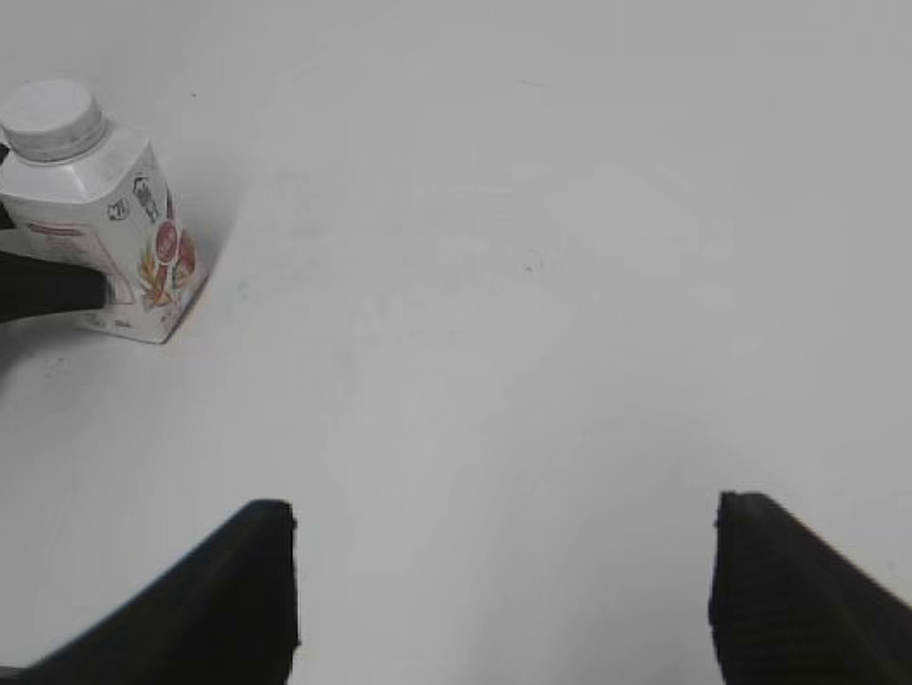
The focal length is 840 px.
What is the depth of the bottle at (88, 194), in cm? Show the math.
Real span ≈ 13.0 cm
Edges: (23, 89), (173, 329)
Span in the image = √((173 - 23)² + (329 - 89)²) = 283 px
Distance = focal length · real span / span in the image = 840 · 13.0 / 283 = 38.6 cm
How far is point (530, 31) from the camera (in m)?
0.63
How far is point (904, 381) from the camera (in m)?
0.44
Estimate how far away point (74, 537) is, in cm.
37.8
